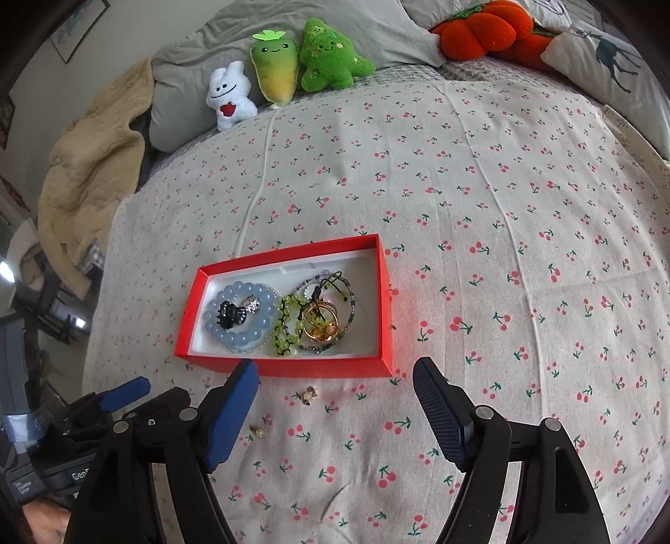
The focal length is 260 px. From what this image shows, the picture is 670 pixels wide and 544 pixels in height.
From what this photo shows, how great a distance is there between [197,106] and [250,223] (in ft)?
1.789

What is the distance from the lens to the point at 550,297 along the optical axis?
0.163 m

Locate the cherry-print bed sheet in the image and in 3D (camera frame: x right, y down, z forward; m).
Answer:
(503,251), at (0.150, -0.039, 0.196)

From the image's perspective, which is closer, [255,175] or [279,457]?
[279,457]

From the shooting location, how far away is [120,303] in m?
0.361

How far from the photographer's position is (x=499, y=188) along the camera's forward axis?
0.227 metres

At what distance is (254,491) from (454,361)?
199 millimetres

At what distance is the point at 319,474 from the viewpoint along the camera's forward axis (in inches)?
6.45

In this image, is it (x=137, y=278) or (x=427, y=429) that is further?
(x=137, y=278)

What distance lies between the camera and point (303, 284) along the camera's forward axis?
8.13 inches

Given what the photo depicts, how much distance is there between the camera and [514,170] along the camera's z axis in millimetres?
231

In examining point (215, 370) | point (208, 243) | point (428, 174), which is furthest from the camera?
point (208, 243)

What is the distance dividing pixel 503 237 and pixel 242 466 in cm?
31.6

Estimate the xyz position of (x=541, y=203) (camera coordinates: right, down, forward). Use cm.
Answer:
(22.3, -9.9, 20.2)

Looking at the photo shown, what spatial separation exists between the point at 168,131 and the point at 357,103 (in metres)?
0.636

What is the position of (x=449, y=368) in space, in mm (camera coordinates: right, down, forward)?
(83, 54, 171)

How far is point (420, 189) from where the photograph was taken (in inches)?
9.99

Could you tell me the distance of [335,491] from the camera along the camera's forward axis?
15.4cm
